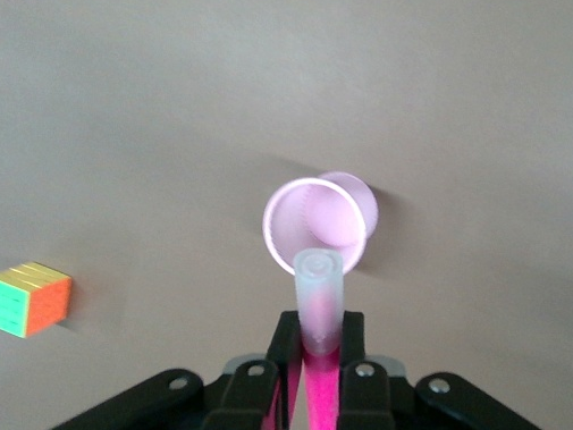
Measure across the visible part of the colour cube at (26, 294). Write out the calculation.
True size ≈ 8.7 cm
Opposite edges: (16, 335), (34, 263)
Apparent size = √((34 − 16)² + (335 − 263)²) = 74 px
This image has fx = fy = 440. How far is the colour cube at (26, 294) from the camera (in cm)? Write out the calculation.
Depth = focal length × true size / apparent size = 440 × 8.7 / 74 = 51.7 cm
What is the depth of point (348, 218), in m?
0.457
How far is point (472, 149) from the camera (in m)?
0.426
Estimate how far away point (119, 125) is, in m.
0.505
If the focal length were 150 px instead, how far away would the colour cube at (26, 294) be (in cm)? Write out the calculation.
Depth = focal length × true size / apparent size = 150 × 8.7 / 74 = 17.6 cm
